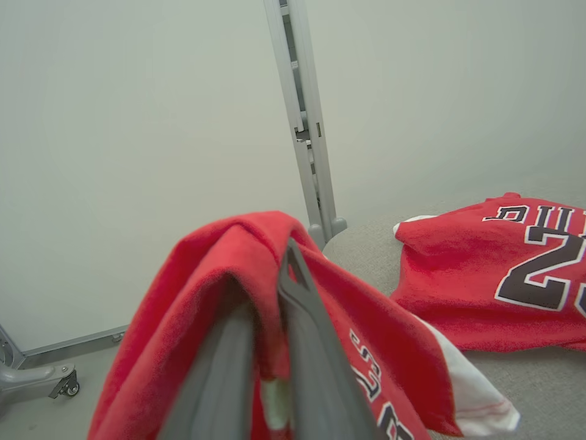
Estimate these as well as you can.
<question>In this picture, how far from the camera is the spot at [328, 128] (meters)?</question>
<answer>It's about 0.729 m away.</answer>
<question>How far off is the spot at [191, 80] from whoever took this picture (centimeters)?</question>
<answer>Estimated at 63.1 cm.</answer>
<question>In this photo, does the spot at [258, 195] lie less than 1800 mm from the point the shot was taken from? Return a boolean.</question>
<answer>true</answer>
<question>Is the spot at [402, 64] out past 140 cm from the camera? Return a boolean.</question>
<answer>false</answer>
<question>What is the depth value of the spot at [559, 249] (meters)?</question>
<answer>The spot at [559, 249] sits about 0.249 m away.</answer>
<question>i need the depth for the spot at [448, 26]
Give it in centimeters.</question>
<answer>That's 68.9 cm.</answer>
